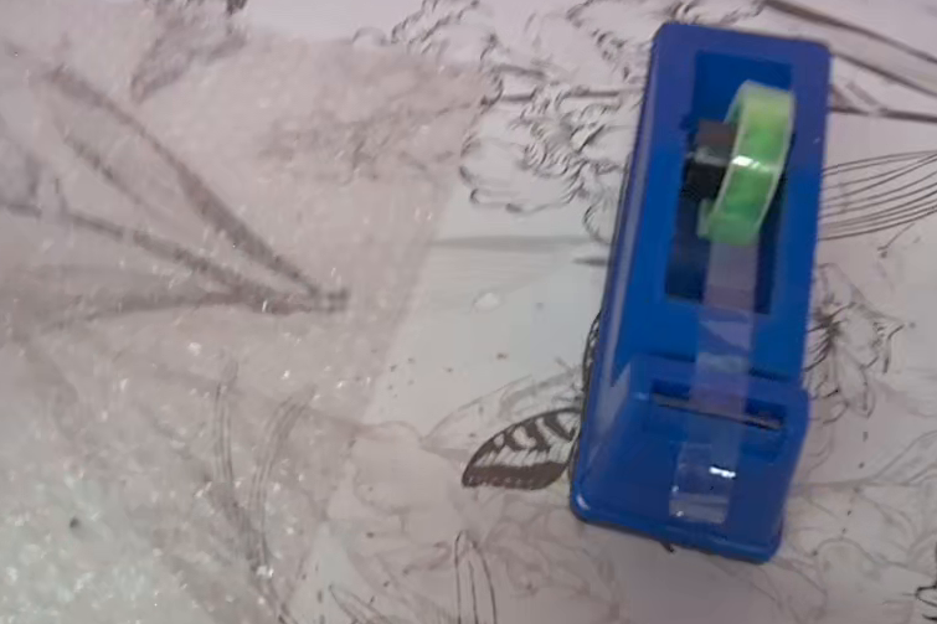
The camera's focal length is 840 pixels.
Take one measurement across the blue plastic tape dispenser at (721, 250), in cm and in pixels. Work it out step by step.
Actual size ≈ 15.5 cm
Edge pixels: (674, 544), (757, 36)
Size in the image = √((757 - 674)² + (544 - 36)²) = 515 px
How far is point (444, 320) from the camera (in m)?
0.301
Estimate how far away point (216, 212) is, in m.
0.333
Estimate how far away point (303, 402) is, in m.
0.284
